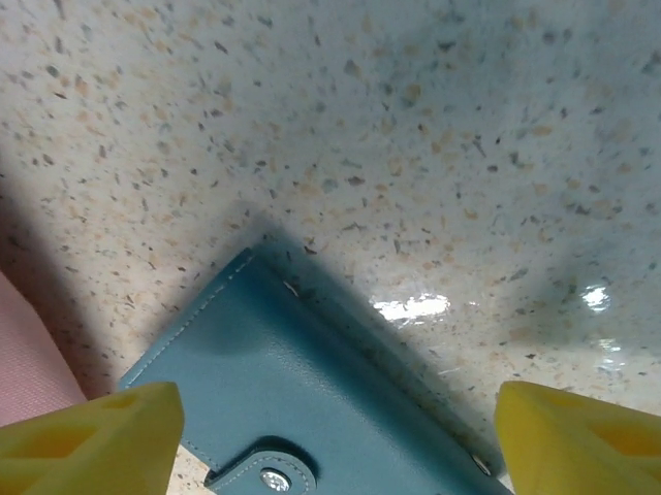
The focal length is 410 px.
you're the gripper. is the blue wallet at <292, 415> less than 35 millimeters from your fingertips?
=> yes
